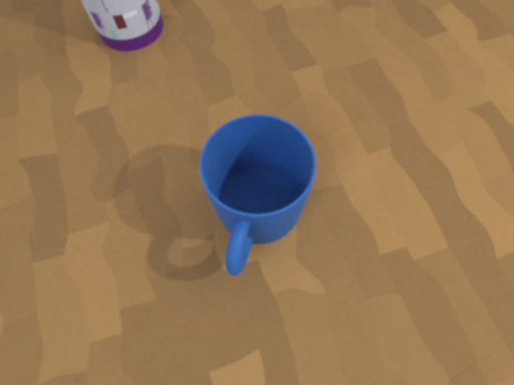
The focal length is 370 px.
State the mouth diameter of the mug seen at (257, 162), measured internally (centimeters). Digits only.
7.1
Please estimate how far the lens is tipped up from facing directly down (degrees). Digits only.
25
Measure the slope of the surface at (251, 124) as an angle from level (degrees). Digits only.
89
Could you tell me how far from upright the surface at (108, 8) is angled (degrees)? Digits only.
0
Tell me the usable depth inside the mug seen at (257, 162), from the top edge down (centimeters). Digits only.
6.7
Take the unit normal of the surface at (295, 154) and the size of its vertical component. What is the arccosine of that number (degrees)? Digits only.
87
